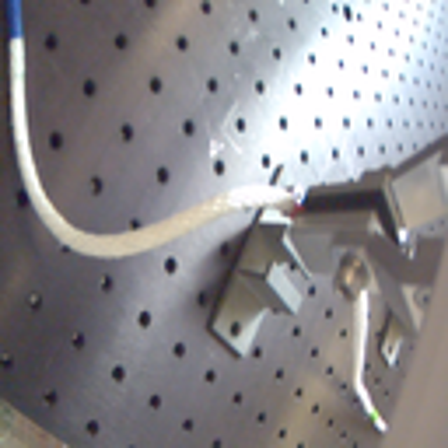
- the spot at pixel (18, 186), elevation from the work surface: 0 millimeters.
